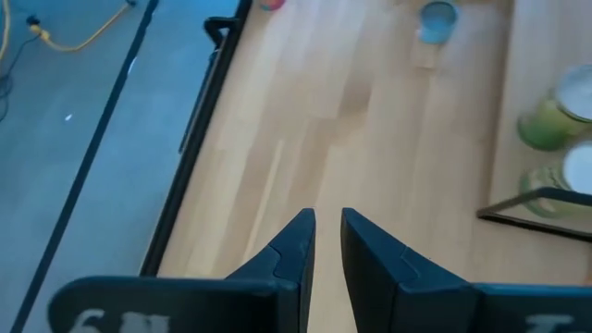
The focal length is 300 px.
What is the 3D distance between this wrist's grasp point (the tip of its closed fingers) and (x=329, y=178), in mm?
393

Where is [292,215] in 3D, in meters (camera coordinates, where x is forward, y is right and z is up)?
(0.497, -0.010, -0.075)

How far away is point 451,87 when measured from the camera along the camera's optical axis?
497 mm

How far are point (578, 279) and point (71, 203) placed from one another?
197.7cm

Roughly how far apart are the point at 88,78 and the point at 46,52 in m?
0.443

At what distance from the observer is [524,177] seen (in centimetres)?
39.4

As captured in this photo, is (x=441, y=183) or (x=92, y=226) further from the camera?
(x=92, y=226)

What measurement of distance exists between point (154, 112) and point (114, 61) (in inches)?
19.92

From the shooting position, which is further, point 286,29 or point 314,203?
point 286,29

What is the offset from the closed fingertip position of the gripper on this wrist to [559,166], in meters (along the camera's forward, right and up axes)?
(0.202, 0.264, 0.023)

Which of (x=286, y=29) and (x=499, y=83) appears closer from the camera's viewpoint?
(x=499, y=83)

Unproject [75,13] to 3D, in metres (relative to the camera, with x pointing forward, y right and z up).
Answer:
(1.981, -1.494, 1.044)

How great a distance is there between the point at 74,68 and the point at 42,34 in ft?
1.346

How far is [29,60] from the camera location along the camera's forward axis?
194.6cm

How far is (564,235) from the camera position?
407 mm

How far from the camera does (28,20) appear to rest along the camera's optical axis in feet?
6.638

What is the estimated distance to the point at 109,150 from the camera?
1623 millimetres

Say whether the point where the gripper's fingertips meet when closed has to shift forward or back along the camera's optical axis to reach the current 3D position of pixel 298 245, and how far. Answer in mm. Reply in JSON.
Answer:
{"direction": "back", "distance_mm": 35}

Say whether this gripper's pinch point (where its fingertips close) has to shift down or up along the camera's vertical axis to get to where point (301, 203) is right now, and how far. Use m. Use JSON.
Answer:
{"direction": "down", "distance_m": 0.037}

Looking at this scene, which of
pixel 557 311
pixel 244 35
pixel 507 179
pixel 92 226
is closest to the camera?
pixel 557 311

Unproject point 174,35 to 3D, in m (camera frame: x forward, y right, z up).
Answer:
(1.752, -0.733, 0.789)

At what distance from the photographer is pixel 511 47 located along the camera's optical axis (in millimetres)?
450

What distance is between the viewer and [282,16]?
61.4 cm

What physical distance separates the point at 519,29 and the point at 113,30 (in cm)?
218.2

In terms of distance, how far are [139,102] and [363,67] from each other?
1526 mm

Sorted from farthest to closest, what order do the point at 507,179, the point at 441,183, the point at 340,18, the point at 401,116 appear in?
the point at 340,18, the point at 401,116, the point at 441,183, the point at 507,179

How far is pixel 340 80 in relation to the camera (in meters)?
0.545
